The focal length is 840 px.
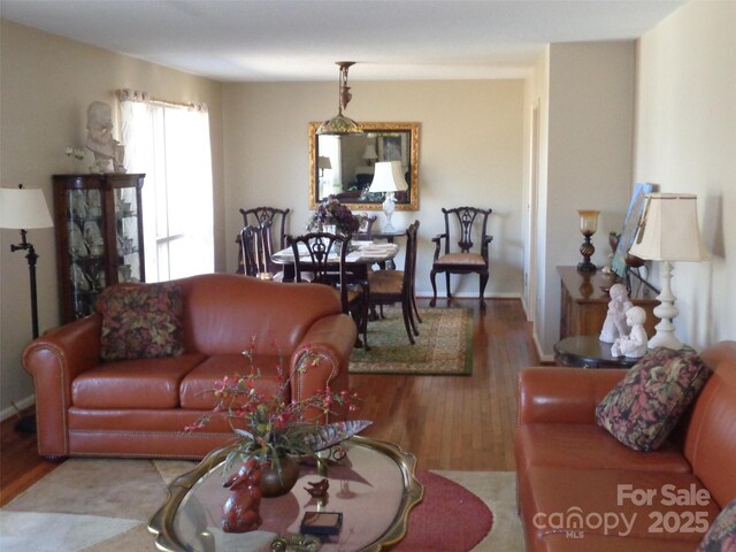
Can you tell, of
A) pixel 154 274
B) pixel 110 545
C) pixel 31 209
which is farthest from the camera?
pixel 154 274

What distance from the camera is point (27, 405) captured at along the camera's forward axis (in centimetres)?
514

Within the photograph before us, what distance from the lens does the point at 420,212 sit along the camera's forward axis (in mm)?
9023

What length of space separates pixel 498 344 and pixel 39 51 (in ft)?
13.1

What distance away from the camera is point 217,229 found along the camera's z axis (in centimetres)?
902

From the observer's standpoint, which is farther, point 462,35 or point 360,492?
point 462,35

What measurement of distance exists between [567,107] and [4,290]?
156 inches

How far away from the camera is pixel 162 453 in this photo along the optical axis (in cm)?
412

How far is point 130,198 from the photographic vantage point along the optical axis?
19.1 feet

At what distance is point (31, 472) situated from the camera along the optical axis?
161 inches

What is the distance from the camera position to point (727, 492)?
2.54 metres

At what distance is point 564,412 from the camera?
131 inches

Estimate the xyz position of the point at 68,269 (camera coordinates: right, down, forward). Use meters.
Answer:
(-1.93, -0.04, 5.39)

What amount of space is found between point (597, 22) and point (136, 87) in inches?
145

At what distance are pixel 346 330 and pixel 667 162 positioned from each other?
7.09 ft

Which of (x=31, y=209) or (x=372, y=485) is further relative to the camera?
(x=31, y=209)

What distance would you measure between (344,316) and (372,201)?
4505 millimetres

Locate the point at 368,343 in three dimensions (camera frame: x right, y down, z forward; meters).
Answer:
(0.00, 0.55, 6.83)

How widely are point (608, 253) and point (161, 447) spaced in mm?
3588

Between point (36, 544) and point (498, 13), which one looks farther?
point (498, 13)

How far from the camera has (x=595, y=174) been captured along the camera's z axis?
6090 mm

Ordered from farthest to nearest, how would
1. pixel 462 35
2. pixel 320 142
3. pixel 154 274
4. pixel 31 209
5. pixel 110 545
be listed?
pixel 320 142 > pixel 154 274 > pixel 462 35 > pixel 31 209 > pixel 110 545

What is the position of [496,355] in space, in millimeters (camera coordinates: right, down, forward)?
(981, 612, 6402)
